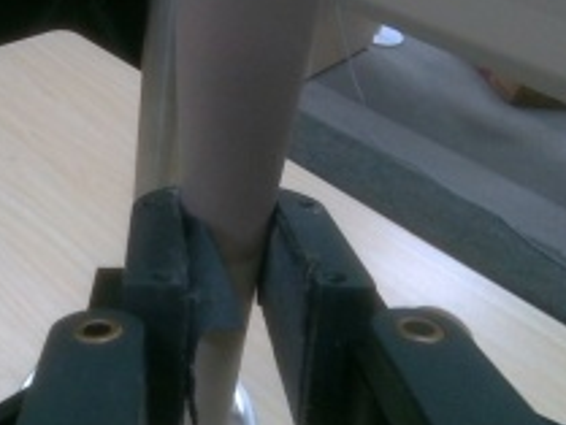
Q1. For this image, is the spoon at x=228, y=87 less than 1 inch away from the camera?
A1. no

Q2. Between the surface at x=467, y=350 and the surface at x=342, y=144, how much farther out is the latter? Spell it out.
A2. seventy-five inches

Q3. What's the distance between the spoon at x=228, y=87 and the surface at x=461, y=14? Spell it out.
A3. seventy inches

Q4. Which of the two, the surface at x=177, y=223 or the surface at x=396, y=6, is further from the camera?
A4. the surface at x=396, y=6

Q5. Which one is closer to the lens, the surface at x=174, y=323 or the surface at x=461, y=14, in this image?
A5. the surface at x=174, y=323

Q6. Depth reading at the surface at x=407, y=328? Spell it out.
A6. three inches

